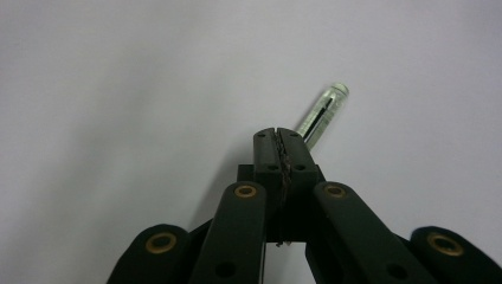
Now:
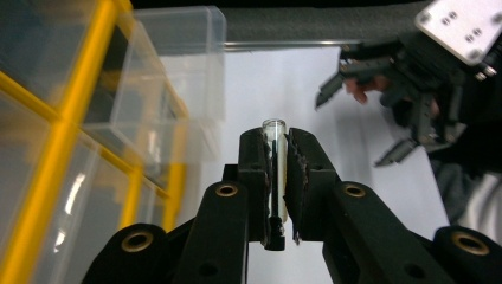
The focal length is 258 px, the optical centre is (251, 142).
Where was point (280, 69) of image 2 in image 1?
out of view
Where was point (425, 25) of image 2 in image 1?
out of view
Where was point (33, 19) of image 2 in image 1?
out of view
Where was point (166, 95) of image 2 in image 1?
out of view
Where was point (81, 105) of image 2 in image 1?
out of view
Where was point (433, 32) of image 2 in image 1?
out of view
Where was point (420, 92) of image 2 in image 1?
out of view
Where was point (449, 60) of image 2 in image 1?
out of view
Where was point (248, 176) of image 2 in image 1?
on the gripper
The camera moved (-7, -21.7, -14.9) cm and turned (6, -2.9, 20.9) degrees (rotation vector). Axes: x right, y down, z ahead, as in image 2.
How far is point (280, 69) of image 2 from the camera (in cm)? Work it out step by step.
Match in image 1: out of view, so can't triangulate
Depth by eye: about 44.3 cm
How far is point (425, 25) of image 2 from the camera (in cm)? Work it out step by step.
Match in image 1: out of view, so can't triangulate
Depth by eye: about 21.0 cm
